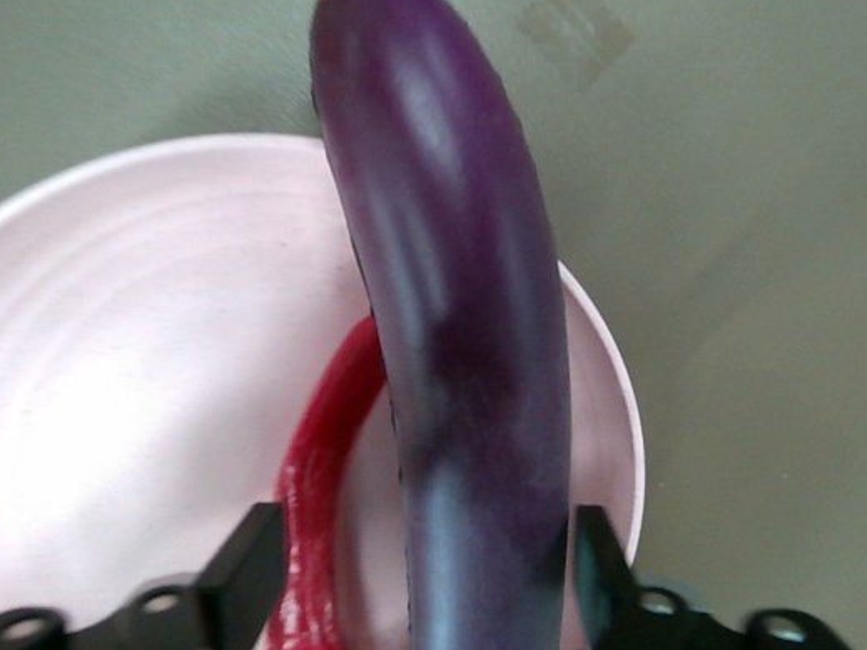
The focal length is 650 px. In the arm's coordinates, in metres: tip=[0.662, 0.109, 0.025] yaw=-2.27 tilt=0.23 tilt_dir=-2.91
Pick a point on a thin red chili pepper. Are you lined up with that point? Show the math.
Thin red chili pepper: at (304, 629)
Spot straight below the gripper: (430, 531)
Offset right in the picture ≈ -0.034 m
Offset up in the picture ≈ -0.025 m
Picture right, in the arm's axes = (cos(yaw), sin(yaw)) = (cos(-2.27), sin(-2.27)) = (-0.644, -0.765)
Picture up, in the arm's axes = (-sin(yaw), cos(yaw)) = (0.765, -0.644)
Move = offset right × picture right + offset up × picture up = -0.034 × (-0.644, -0.765) + (-0.025) × (0.765, -0.644) = (0.003, 0.042) m
Target = tip + move = (0.662, 0.109) + (0.003, 0.042) = (0.665, 0.151) m
Distance to move = √(0.003² + 0.042²) = 0.042 m
Lined up (within 0.02 m)? 0.042 ≥ 0.02, so no
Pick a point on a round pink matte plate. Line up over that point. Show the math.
Round pink matte plate: at (141, 316)
Spot straight below the gripper: (430, 531)
Offset right in the picture ≈ -0.071 m
Offset up in the picture ≈ 0.054 m
Picture right, in the arm's axes = (cos(yaw), sin(yaw)) = (cos(-2.27), sin(-2.27)) = (-0.644, -0.765)
Picture up, in the arm's axes = (-sin(yaw), cos(yaw)) = (0.765, -0.644)
Move = offset right × picture right + offset up × picture up = -0.071 × (-0.644, -0.765) + 0.054 × (0.765, -0.644) = (0.087, 0.020) m
Target = tip + move = (0.662, 0.109) + (0.087, 0.020) = (0.749, 0.129) m
Distance to move = √(0.087² + 0.020²) = 0.089 m
Lined up already (within 0.02 m)? 0.089 ≥ 0.02, so no
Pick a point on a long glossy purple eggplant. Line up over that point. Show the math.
Long glossy purple eggplant: at (435, 171)
Spot straight below the gripper: (430, 531)
Offset right in the picture ≈ 0.000 m
Offset up in the picture ≈ 0.092 m
Picture right, in the arm's axes = (cos(yaw), sin(yaw)) = (cos(-2.27), sin(-2.27)) = (-0.644, -0.765)
Picture up, in the arm's axes = (-sin(yaw), cos(yaw)) = (0.765, -0.644)
Move = offset right × picture right + offset up × picture up = 0.000 × (-0.644, -0.765) + 0.092 × (0.765, -0.644) = (0.070, -0.059) m
Target = tip + move = (0.662, 0.109) + (0.070, -0.059) = (0.732, 0.050) m
Distance to move = √(0.070² + (-0.059)²) = 0.092 m
Lined up already (within 0.02 m)? 0.092 ≥ 0.02, so no
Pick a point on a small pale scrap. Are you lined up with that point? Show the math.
Small pale scrap: at (568, 20)
Spot straight below the gripper: (430, 531)
Offset right in the picture ≈ 0.048 m
Offset up in the picture ≈ 0.129 m
Picture right, in the arm's axes = (cos(yaw), sin(yaw)) = (cos(-2.27), sin(-2.27)) = (-0.644, -0.765)
Picture up, in the arm's axes = (-sin(yaw), cos(yaw)) = (0.765, -0.644)
Move = offset right × picture right + offset up × picture up = 0.048 × (-0.644, -0.765) + 0.129 × (0.765, -0.644) = (0.068, -0.120) m
Target = tip + move = (0.662, 0.109) + (0.068, -0.120) = (0.730, -0.011) m
Distance to move = √(0.068² + (-0.120)²) = 0.138 m
Lined up (within 0.02 m)? 0.138 ≥ 0.02, so no
